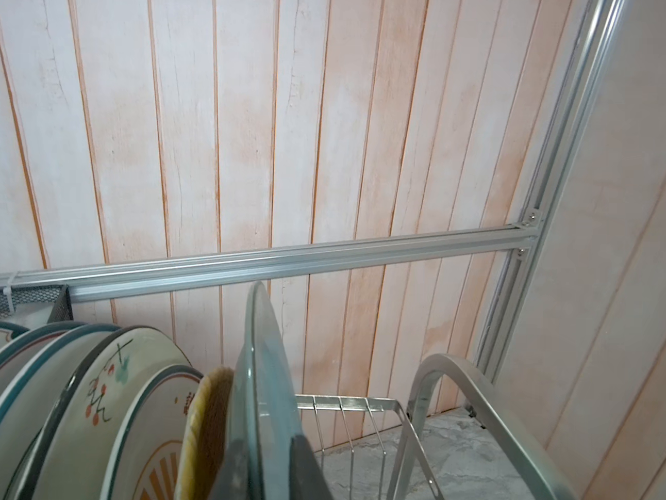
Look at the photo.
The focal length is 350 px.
> From where this photo was taken, how far away is the yellow woven plate seen at (207, 421)? Measure in centimetres. Leave out the unit.
14.9
> Estimate depth: the surface at (656, 265). Measure in centimetres. Leave out the unit.
59.3
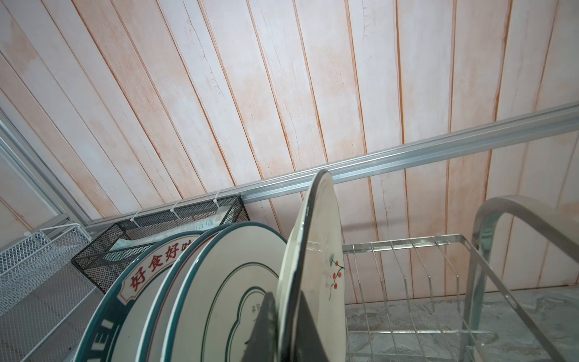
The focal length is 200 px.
> From where this photo was taken, how far away is the surface at (211, 103)? Measure in centimetres. Leave out the unit.
38.7
> Estimate depth: the green-ringed plate seen at (219, 282). Measure in centimetres. Leave out the unit.
15.6
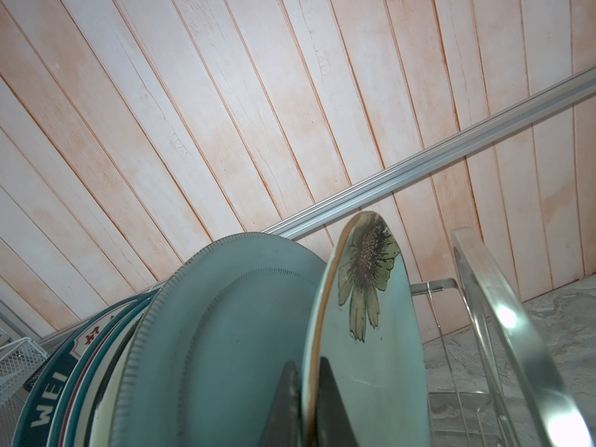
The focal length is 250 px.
> From where this photo was taken, how far away is the brushed aluminium rail seen at (419, 162)? Measure in centimetres. Leave out the unit.
43.4
> Estimate depth: the surface at (427, 211). Measure in centimetres. Leave out the unit.
48.0
